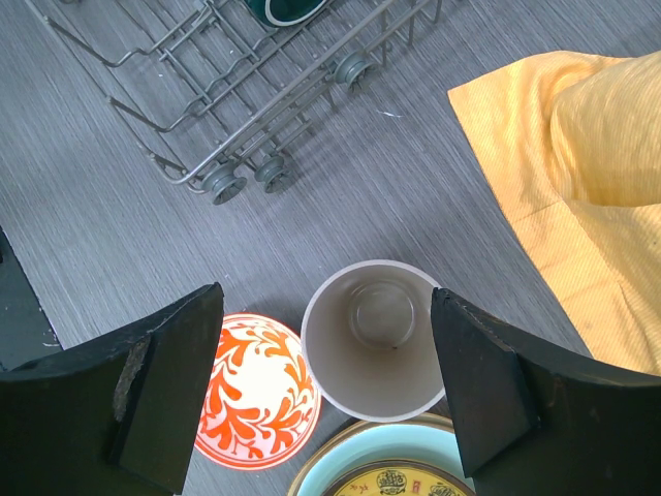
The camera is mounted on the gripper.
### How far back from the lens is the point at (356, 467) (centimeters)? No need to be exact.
31 centimeters.

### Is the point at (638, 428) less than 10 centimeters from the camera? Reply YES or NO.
YES.

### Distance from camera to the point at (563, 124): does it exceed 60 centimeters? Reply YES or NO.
NO.

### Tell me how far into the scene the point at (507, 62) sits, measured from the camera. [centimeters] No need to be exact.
34 centimeters.

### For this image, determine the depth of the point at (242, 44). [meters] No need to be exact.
0.38 meters.

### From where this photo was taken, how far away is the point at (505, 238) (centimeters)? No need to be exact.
34 centimeters.

